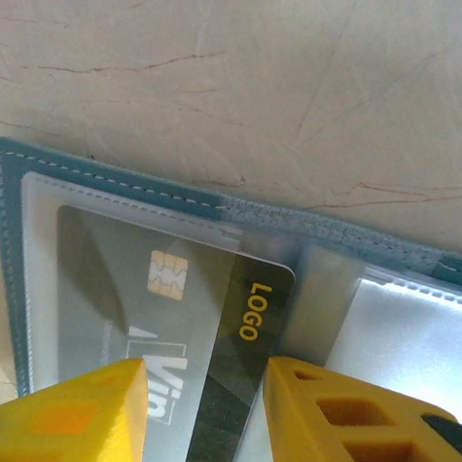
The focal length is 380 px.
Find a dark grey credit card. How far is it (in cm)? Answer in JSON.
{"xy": [146, 292], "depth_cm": 8.8}
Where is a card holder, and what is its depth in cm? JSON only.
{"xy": [405, 316], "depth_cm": 7.1}
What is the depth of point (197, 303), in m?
0.084
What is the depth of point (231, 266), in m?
0.078
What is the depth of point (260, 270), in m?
0.077
